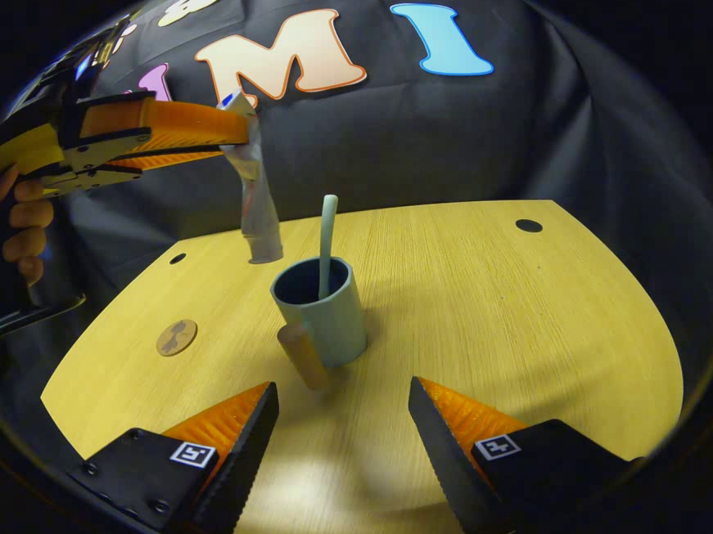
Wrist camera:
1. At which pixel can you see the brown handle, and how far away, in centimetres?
(304, 359), 18.6 centimeters
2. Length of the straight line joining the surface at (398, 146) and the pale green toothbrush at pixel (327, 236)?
38.8 centimeters
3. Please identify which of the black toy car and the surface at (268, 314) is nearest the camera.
not in the image
